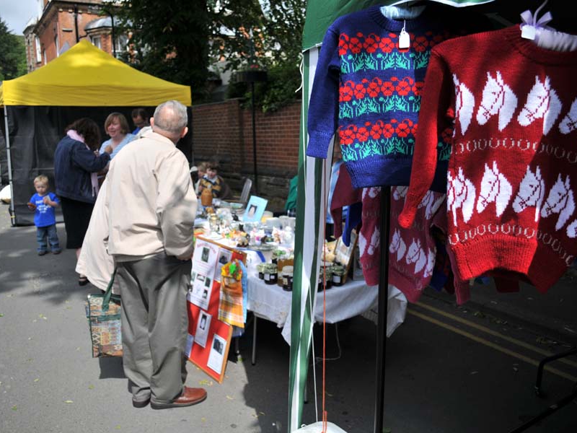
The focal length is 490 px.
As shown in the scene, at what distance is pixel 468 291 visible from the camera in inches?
83.6

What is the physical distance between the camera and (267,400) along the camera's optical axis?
144 inches

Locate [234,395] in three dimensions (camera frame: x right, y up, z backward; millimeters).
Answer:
(-412, -1351, -3731)

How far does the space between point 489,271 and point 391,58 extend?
88 centimetres

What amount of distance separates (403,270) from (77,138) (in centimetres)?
500

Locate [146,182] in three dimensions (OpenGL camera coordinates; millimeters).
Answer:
(-932, 225, -3253)

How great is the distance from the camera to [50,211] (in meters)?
7.43

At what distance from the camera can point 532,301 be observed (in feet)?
18.4

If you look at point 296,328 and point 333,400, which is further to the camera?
point 333,400

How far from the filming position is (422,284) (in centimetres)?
232

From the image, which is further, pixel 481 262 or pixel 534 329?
pixel 534 329

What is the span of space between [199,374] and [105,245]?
1.30m

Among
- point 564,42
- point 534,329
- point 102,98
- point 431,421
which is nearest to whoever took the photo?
point 564,42

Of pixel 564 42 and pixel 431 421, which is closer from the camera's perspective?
pixel 564 42

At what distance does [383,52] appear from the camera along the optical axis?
1.88m

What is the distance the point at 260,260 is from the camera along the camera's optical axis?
4352 mm

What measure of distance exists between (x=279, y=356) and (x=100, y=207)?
200 cm

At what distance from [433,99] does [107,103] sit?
28.9 feet

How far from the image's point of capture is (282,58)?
14.4 m

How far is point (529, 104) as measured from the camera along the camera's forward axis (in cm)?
156

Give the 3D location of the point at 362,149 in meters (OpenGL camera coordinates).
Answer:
(0.29, 0.26, -1.92)

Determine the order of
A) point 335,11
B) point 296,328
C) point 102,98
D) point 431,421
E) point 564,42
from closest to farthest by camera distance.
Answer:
point 564,42 → point 335,11 → point 296,328 → point 431,421 → point 102,98

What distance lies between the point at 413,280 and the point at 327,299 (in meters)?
1.34
